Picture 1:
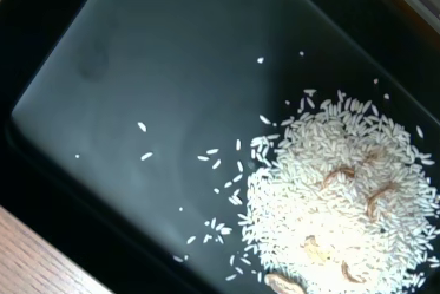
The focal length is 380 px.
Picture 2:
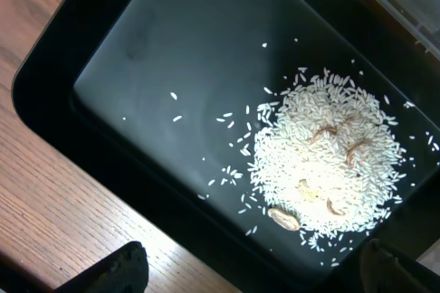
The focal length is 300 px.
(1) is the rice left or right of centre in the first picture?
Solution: right
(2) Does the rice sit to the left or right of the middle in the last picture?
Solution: right
